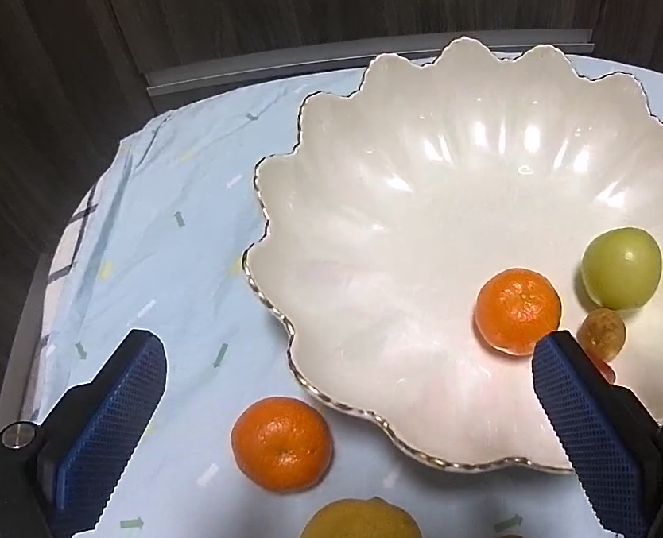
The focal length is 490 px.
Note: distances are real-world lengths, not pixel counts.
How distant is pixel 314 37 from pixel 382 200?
0.309m

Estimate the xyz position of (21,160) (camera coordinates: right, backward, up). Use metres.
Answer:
(-0.500, -0.656, 0.157)

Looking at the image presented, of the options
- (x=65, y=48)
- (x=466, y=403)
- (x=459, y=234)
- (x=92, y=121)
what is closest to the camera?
(x=466, y=403)

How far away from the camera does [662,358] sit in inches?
8.60

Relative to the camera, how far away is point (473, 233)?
0.990 ft

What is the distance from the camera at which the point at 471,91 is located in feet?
1.039

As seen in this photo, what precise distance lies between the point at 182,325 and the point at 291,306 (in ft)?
0.297

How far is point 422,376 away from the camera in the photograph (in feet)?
0.827

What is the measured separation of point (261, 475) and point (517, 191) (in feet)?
0.787

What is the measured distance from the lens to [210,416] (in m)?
0.257

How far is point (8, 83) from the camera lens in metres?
0.534

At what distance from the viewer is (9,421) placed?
72.1cm

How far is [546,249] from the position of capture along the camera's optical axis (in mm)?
287

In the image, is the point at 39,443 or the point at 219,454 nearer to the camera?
the point at 39,443

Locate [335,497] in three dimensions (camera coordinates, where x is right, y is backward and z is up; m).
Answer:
(0.001, -0.229, -0.117)

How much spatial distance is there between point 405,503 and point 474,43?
296 millimetres

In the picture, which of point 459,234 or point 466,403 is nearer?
point 466,403

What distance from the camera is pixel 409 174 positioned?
324 millimetres

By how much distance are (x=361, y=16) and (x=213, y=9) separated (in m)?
0.171

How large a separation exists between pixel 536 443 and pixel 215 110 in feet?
1.160

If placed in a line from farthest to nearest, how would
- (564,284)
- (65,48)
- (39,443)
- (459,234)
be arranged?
(65,48) > (459,234) > (564,284) > (39,443)

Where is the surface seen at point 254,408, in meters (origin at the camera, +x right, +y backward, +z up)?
(-0.036, -0.225, -0.067)
